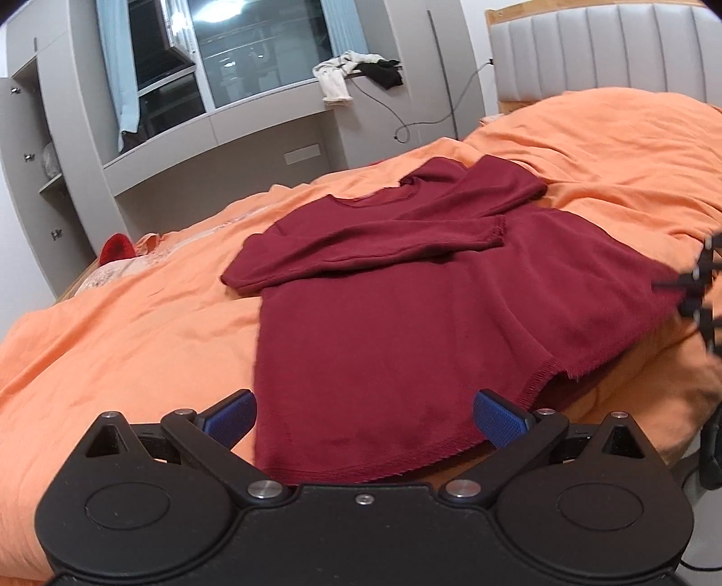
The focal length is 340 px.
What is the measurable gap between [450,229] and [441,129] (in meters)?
1.88

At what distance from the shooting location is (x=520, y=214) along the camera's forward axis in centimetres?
41.3

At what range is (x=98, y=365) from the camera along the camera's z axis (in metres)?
0.30

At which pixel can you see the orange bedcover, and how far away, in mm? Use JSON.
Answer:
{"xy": [136, 325], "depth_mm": 390}

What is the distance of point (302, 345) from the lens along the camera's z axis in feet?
0.83

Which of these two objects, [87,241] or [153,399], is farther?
[87,241]

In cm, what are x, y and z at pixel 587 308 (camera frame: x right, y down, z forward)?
(16.6, -0.1, 22.0)

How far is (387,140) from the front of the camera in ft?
6.06

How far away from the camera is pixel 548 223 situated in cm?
33.8

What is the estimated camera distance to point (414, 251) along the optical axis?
1.135 ft

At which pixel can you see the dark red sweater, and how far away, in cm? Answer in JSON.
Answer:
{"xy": [406, 316], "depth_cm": 26.2}

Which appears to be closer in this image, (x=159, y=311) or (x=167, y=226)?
(x=159, y=311)

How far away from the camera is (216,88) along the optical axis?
1971mm

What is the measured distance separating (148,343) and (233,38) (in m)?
2.76

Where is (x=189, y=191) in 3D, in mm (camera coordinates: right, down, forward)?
(-1269, -829, 2032)

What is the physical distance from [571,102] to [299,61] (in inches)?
94.22

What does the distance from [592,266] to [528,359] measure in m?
0.14

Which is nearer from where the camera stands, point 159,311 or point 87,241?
point 159,311

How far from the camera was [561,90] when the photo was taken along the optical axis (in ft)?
3.37
